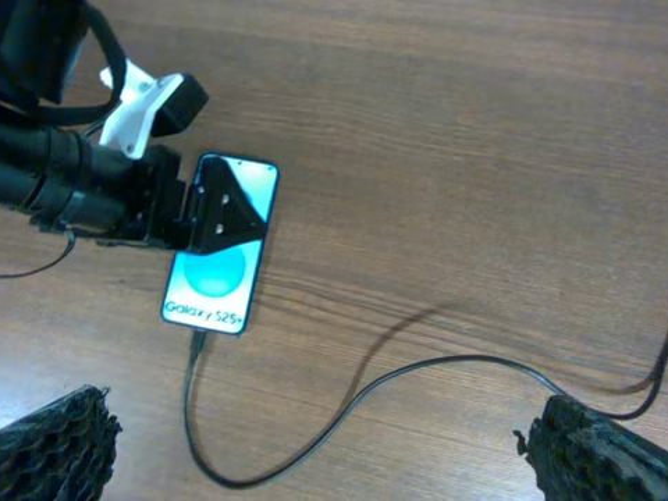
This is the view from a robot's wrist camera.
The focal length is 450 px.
Q: Looking at the image, is the phone @ (212, 283) situated on the gripper's left or right?
Options: right | left
A: left
Q: gripper pushed 12 centimetres where it points... still short of the phone @ (212, 283)?
Options: Yes | No
A: Yes
